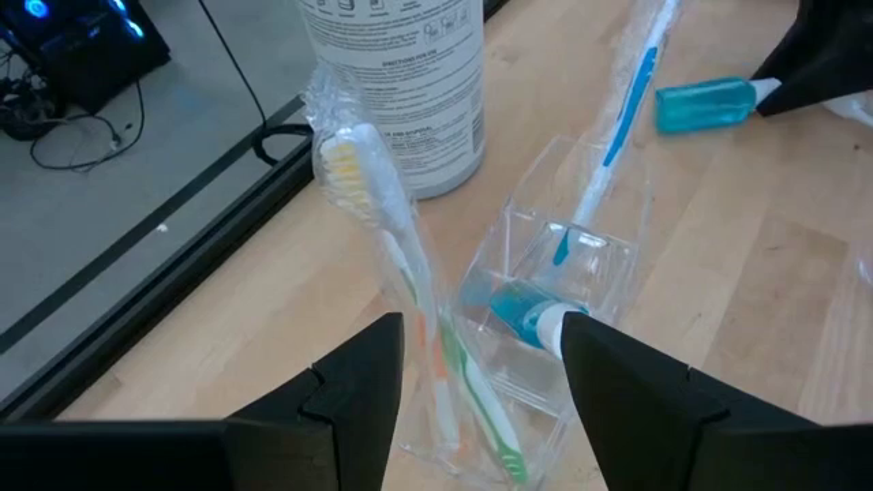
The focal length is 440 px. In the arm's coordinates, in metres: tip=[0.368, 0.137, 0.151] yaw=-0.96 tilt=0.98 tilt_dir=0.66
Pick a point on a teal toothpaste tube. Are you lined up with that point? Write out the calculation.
Teal toothpaste tube: at (525, 314)
Spot straight below the gripper: (480, 455)
Gap right in the image ≈ 0.028 m
Gap up in the image ≈ 0.067 m
Image right, in the arm's axes = (cos(yaw), sin(yaw)) = (cos(-0.96), sin(-0.96)) = (0.574, -0.819)
Image up, in the arm's axes = (-sin(yaw), cos(yaw)) = (0.819, 0.574)
Move = gap right · image right + gap up · image up = 0.028 · (0.574, -0.819) + 0.067 · (0.819, 0.574) = (0.071, 0.016) m
Goal = tip + move = (0.368, 0.137) + (0.071, 0.016) = (0.439, 0.153) m
Distance to move = √(0.071² + 0.016²) = 0.073 m
Lined up (within 0.02 m)? 0.073 ≥ 0.02, so no
